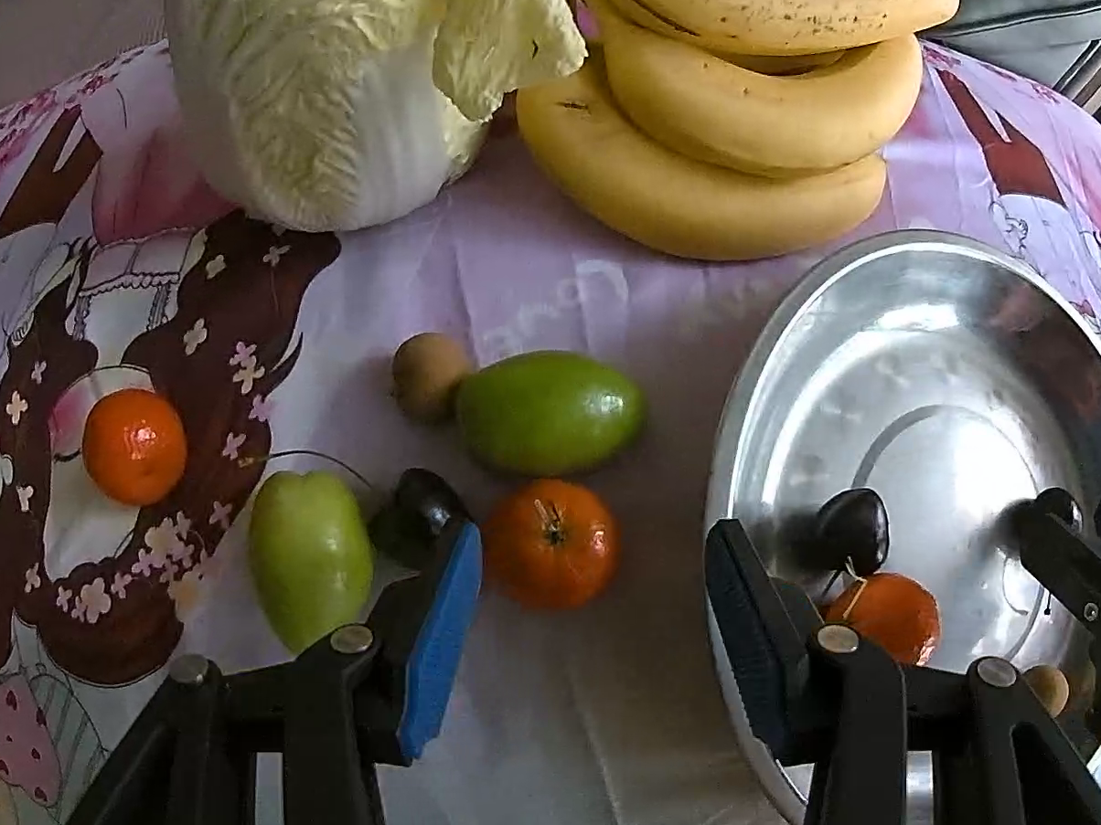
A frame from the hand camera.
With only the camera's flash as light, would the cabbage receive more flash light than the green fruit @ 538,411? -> yes
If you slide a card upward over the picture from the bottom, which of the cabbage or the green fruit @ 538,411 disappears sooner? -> the green fruit
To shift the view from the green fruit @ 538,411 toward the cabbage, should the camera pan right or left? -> left
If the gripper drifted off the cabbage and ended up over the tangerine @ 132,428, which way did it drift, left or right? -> left
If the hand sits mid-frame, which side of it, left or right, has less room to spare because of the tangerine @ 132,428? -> left
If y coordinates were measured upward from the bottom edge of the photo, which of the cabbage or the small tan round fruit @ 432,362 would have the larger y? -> the cabbage
